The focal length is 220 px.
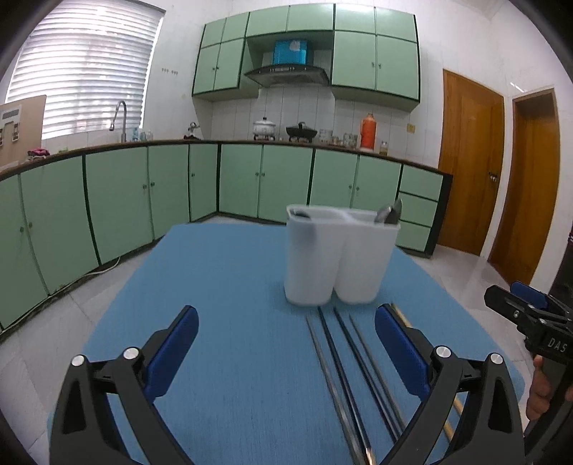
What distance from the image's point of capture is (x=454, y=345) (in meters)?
0.214

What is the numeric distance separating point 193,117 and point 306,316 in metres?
2.589

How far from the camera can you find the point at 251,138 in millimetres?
2317

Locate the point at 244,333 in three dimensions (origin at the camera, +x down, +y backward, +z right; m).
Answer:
(0.102, -0.235, -0.048)

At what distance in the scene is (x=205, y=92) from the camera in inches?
72.21

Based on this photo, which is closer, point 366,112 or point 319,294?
point 319,294

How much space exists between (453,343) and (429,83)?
99.01 inches

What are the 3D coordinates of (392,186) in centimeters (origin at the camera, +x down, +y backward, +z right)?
(-45.9, -156.7, 84.4)

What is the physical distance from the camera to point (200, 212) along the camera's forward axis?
1926 mm

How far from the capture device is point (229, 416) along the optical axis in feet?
0.455

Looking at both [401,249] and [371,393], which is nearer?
[371,393]

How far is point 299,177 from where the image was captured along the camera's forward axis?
179.9cm

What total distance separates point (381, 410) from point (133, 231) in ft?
5.164

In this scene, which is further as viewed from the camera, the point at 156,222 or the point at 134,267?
the point at 156,222

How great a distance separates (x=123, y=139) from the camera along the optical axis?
1249 millimetres

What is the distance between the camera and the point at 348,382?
18.1cm

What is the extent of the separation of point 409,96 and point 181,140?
6.201ft

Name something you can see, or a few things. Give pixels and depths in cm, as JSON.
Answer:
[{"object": "white utensil holder", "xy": [337, 257], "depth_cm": 26.9}, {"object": "spoon", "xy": [391, 216], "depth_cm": 28.5}, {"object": "worktop", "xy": [215, 286], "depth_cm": 31.1}]
